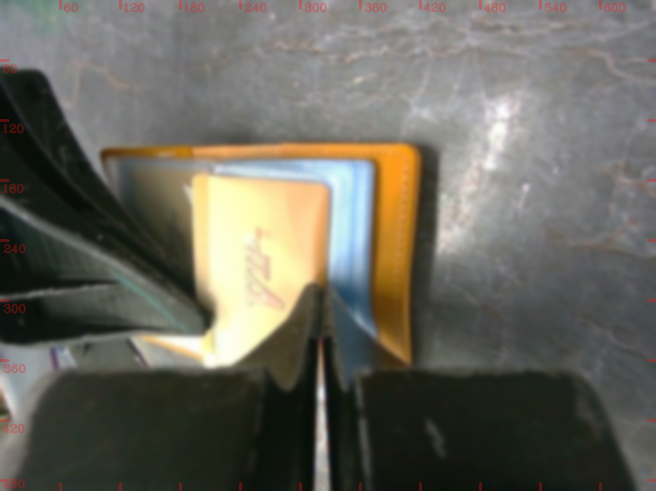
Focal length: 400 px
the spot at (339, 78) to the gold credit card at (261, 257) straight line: 7.1 cm
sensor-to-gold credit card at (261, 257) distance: 15.5 cm
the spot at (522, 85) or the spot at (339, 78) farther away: The spot at (339, 78)
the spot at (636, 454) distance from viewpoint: 10.2 cm
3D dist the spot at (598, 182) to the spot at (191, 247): 14.7 cm
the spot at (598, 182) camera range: 9.7 cm
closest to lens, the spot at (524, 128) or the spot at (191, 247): The spot at (524, 128)
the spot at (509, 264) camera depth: 11.4 cm
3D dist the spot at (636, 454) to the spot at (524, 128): 8.9 cm
